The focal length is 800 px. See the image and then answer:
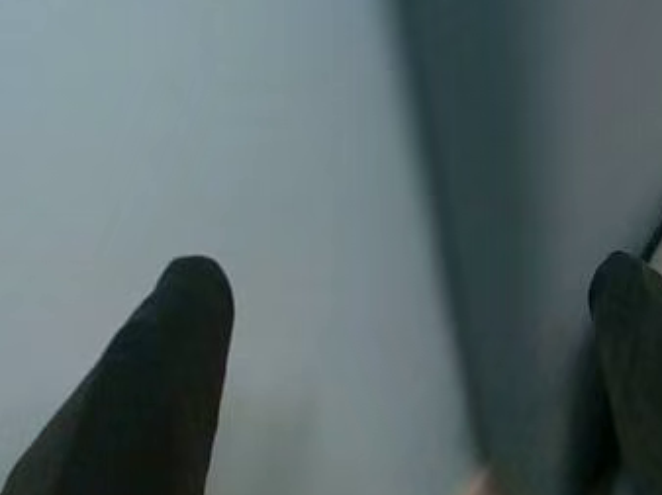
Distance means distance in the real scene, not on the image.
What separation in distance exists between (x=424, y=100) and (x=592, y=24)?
102 millimetres

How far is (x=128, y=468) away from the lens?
0.234 feet

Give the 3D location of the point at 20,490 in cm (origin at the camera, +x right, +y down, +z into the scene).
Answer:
(-2.7, 2.1, 7.3)

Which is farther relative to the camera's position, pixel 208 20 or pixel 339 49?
pixel 339 49

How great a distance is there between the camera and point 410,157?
431 millimetres

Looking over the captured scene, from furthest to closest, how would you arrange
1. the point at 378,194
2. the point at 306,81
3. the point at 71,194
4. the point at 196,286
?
the point at 378,194 > the point at 306,81 > the point at 71,194 > the point at 196,286

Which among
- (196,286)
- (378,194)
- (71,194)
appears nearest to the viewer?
(196,286)

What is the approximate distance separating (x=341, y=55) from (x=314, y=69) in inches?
0.66

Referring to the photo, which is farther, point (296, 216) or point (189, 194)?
point (296, 216)

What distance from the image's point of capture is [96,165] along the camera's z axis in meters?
0.290

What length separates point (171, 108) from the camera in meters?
0.304

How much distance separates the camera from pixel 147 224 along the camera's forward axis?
32.1 centimetres

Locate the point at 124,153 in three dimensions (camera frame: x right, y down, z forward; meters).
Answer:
(-0.076, -0.035, 0.297)

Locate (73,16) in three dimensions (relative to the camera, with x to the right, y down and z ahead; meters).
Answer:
(-0.084, -0.075, 0.255)

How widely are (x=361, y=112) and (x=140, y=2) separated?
0.477ft

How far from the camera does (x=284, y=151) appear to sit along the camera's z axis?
1.200 ft

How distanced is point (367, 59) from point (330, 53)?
23 mm

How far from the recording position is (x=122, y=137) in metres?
0.293

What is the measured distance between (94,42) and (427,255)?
0.286 metres

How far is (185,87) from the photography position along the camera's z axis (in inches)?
11.96

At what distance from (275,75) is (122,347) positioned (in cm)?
26.5

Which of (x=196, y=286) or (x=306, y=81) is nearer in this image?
(x=196, y=286)

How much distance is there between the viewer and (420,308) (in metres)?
0.535
